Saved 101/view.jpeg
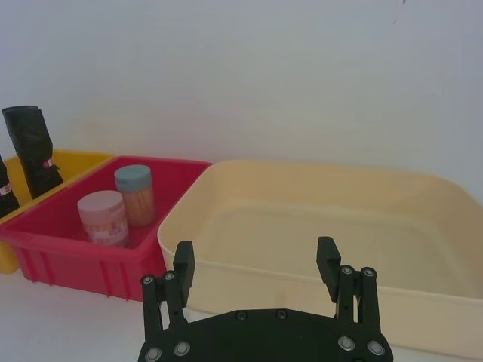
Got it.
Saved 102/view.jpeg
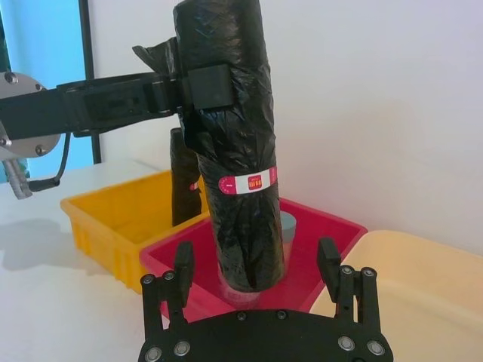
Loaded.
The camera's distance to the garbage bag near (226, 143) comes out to 153 millimetres.
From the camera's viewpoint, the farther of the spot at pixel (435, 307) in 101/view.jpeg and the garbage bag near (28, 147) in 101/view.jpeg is the garbage bag near (28, 147) in 101/view.jpeg.
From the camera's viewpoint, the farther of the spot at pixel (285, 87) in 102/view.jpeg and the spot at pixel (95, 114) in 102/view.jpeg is the spot at pixel (285, 87) in 102/view.jpeg.
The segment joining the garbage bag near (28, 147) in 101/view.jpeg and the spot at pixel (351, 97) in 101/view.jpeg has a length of 483 millimetres.
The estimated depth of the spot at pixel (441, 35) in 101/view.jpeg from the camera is 374 millimetres.
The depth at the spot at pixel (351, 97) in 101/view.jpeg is 440 millimetres.
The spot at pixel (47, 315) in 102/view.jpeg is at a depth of 318 millimetres.
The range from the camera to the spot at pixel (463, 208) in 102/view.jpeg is 376 millimetres.
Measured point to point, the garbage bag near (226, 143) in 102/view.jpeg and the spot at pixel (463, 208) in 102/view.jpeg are 371 millimetres apart.
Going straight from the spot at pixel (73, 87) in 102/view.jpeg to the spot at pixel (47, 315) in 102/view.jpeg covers 290 millimetres.
